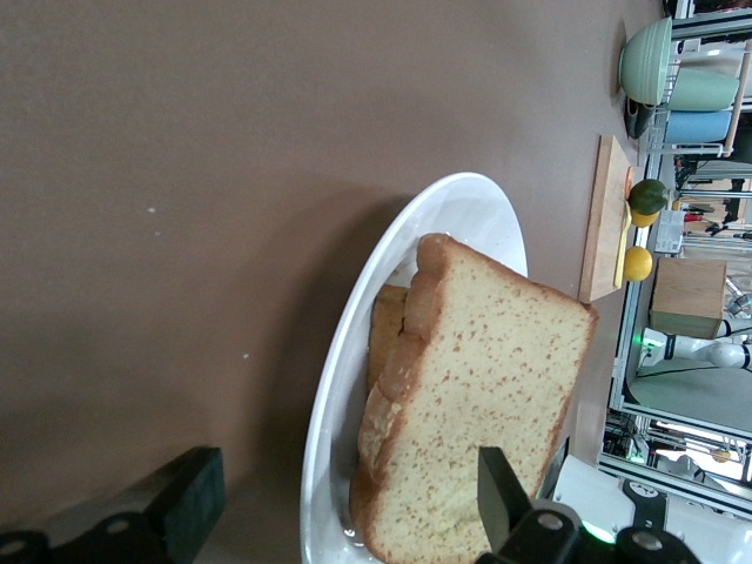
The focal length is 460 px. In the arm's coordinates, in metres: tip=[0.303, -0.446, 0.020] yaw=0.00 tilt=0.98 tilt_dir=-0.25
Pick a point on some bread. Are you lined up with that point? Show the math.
Bread: at (484, 363)
Going straight down, the gripper lands at: (297, 435)
Offset right in the picture ≈ 0.063 m
Offset up in the picture ≈ 0.018 m
Picture right, in the arm's axes = (cos(yaw), sin(yaw)) = (cos(0.00), sin(0.00)) = (1.000, 0.000)
Picture up, in the arm's axes = (-sin(yaw), cos(yaw)) = (0.000, 1.000)
Move = offset right * picture right + offset up * picture up = 0.063 * (1.000, 0.000) + 0.018 * (0.000, 1.000) = (0.063, 0.018) m
Goal = tip + move = (0.303, -0.446) + (0.063, 0.018) = (0.366, -0.428) m
Distance to move = sqrt(0.063^2 + 0.018^2) = 0.066 m
Lined up (within 0.02 m)? 0.066 >= 0.02, so no
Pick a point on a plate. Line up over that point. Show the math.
Plate: at (465, 206)
Going straight down, the gripper lands at: (297, 435)
Offset right in the picture ≈ 0.096 m
Offset up in the picture ≈ 0.080 m
Picture right, in the arm's axes = (cos(yaw), sin(yaw)) = (cos(0.00), sin(0.00)) = (1.000, 0.000)
Picture up, in the arm's axes = (-sin(yaw), cos(yaw)) = (0.000, 1.000)
Move = offset right * picture right + offset up * picture up = 0.096 * (1.000, 0.000) + 0.080 * (0.000, 1.000) = (0.096, 0.080) m
Goal = tip + move = (0.303, -0.446) + (0.096, 0.080) = (0.399, -0.366) m
Distance to move = sqrt(0.096^2 + 0.080^2) = 0.125 m
Lined up before the move (within 0.02 m)? 0.125 >= 0.02, so no
